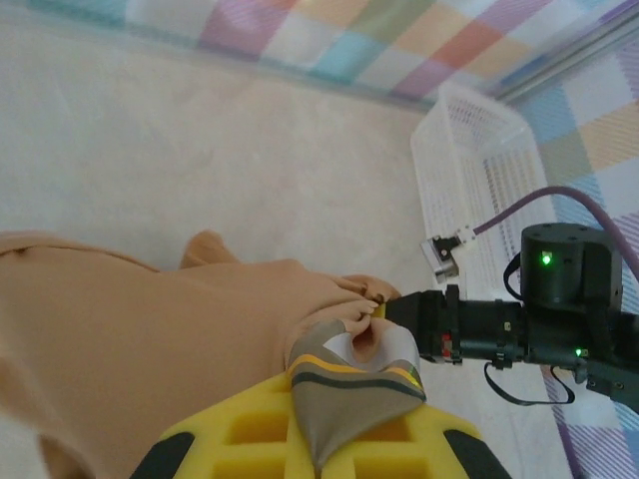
What distance is point 569,46 from the camera at in meters? Roughly is fine. Format: JSON
Answer: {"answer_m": 0.67}
Tell me the distance from the viewpoint to point 472,80. [meters] Roughly is fine. Format: JSON
Answer: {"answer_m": 0.72}
point 392,397 vs point 507,255, which is further away
Format: JSON
Answer: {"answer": "point 507,255"}
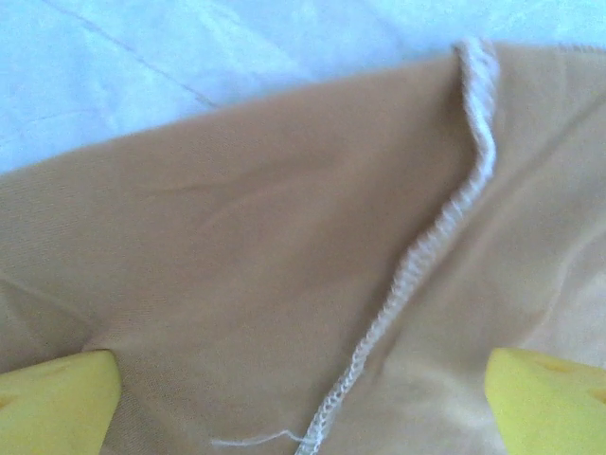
What distance is point 439,315 from the camera at in meters? Roughly is fine. Format: JSON
Answer: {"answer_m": 0.10}
Tell me the distance from the viewpoint to point 417,58. [meters] Roughly is fine. Format: JSON
Answer: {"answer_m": 0.08}
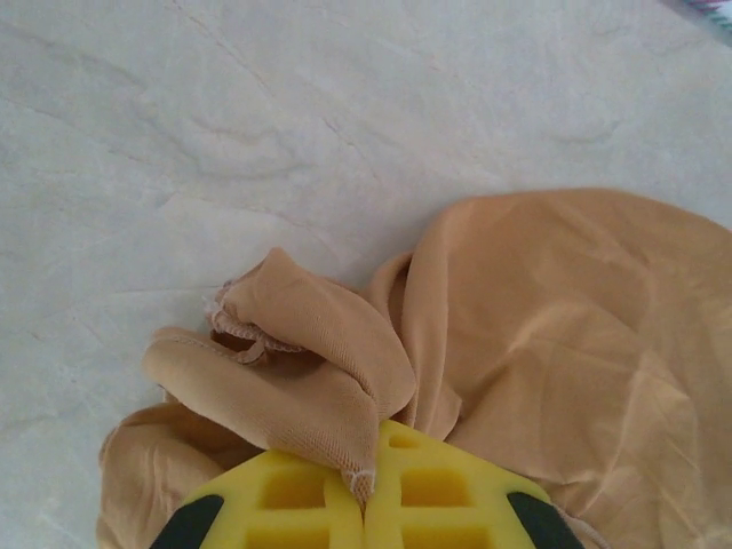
What distance is point 44,56 from the camera at in meters? Roughly is fine. Format: JSON
Answer: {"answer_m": 0.22}
Tell me the distance from the viewpoint to point 198,273. [meters] Roughly is fine. Format: JSON
Answer: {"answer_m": 0.24}
